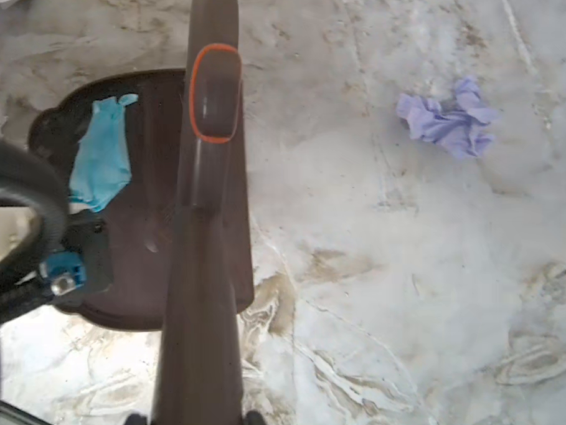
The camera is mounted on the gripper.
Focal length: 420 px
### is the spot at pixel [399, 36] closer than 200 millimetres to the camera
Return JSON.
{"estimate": false}

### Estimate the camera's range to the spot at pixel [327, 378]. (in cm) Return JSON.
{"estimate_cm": 34.2}

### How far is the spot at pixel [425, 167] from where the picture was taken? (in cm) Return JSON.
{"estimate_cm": 35.0}

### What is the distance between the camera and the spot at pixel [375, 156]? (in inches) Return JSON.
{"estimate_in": 13.3}

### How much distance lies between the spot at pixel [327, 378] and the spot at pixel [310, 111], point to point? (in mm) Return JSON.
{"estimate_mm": 191}

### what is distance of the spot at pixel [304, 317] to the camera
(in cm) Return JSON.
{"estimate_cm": 33.4}

